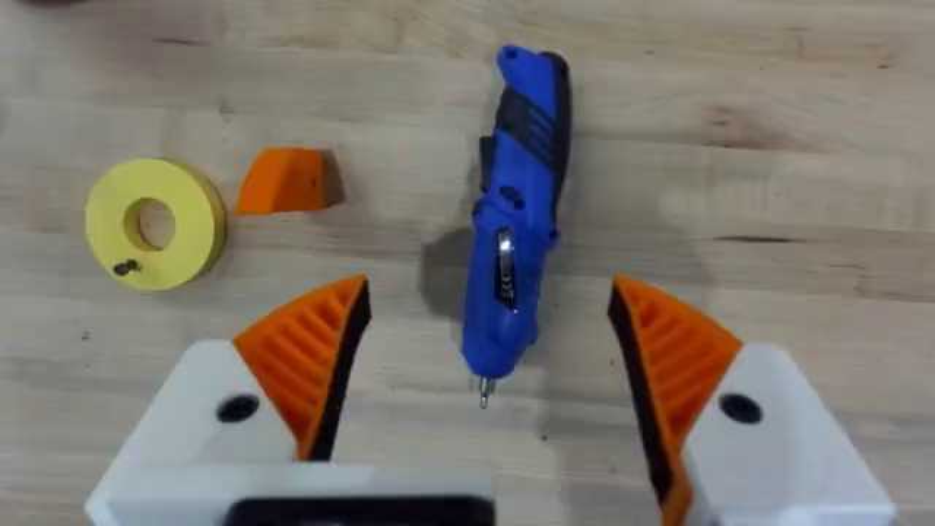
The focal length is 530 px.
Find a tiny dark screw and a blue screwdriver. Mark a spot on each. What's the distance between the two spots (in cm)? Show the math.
Tiny dark screw: at (126, 269), depth ≈ 35.8 cm
Blue screwdriver: at (514, 219), depth ≈ 32.1 cm
Gap in the image plane ≈ 26.0 cm
Depth gap = 35.8 − 32.1 = 3.7 cm
Straight-line distance = √(gap in the image plane² + depth gap²) = √(26.0² + 3.7²) = 26.3 cm
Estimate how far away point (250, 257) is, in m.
0.38
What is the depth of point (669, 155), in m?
0.36
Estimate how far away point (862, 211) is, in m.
0.36
